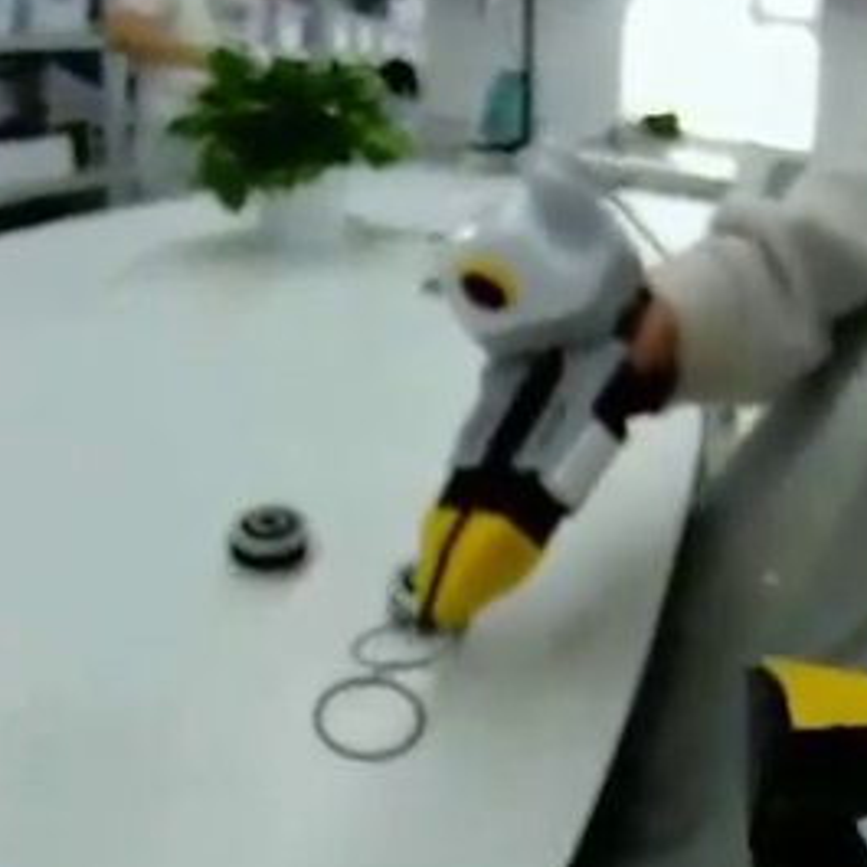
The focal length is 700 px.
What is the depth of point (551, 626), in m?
0.301
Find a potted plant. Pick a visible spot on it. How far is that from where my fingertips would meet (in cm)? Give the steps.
Where the fingertips would meet: at (370, 682), depth ≈ 11.6 cm
Potted plant: at (279, 129), depth ≈ 91.5 cm
Forward = object depth - fingertip depth = 91.5 - 11.6 = 79.9 cm
Right of the fingertips ≈ -10.1 cm
Down from the fingertips ≈ -37.1 cm
Straight-line distance = √(forward² + right² + down²) = √(79.9² + (-10.1)² + (-37.1)²) = 88.7 cm
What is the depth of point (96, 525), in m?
0.372
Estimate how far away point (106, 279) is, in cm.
88.0
